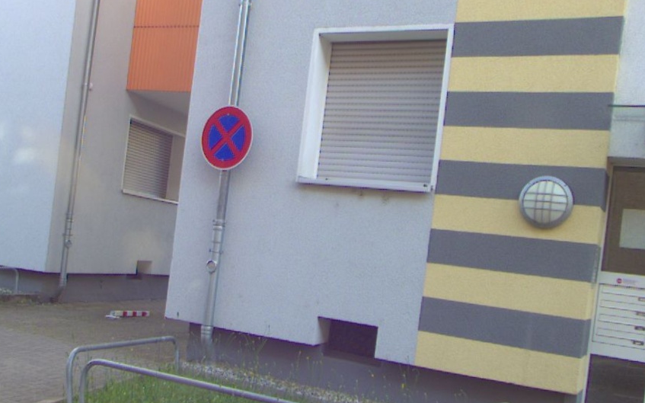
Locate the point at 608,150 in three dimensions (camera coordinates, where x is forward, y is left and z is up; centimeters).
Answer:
(601, -213, 35)

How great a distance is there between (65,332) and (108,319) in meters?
1.81

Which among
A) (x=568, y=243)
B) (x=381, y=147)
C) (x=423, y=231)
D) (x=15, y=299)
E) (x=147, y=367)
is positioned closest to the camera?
(x=568, y=243)

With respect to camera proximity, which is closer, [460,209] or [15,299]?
[460,209]

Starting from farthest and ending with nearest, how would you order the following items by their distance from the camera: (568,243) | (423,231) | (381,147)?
(381,147), (423,231), (568,243)

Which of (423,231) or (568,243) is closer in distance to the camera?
(568,243)

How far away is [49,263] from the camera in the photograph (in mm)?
11438

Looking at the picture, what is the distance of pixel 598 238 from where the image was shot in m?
5.96

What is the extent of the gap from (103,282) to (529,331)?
9028 millimetres

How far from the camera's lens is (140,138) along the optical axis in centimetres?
1422

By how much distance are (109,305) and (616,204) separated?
357 inches

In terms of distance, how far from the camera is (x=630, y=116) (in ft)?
19.7

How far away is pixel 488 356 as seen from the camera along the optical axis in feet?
20.2

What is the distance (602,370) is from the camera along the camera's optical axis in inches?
247

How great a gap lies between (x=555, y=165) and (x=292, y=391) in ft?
9.16

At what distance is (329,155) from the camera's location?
23.7ft

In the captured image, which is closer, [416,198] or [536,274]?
[536,274]

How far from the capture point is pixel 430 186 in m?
6.83

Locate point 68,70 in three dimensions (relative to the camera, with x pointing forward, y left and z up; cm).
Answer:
(1160, 399, 199)

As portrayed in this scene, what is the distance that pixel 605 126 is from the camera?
600 cm

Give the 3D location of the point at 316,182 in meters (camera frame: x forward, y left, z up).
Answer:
(7.20, 0.07, 0.17)

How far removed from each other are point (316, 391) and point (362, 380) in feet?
1.36

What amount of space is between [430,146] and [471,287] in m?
1.30
